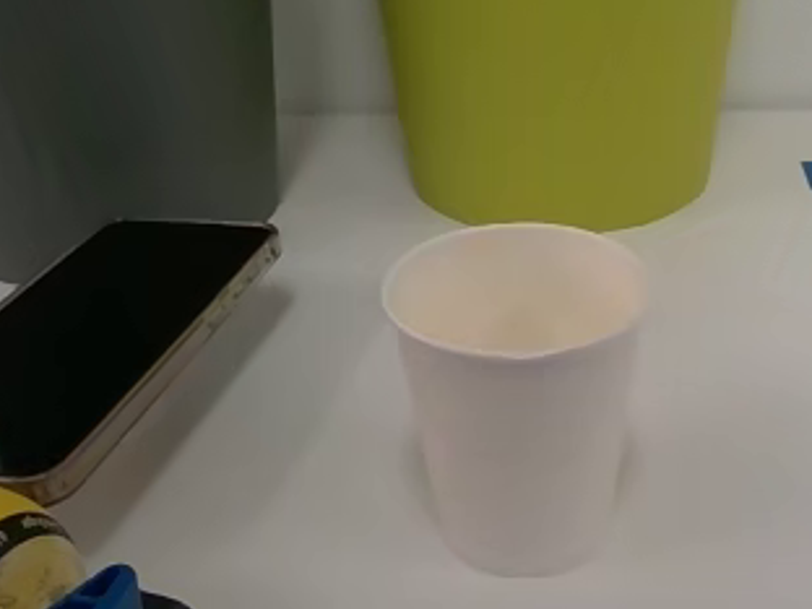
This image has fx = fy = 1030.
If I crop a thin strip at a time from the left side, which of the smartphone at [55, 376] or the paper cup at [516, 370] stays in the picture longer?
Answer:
The paper cup
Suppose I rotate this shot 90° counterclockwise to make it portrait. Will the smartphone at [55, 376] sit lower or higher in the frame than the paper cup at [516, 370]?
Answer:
Lower
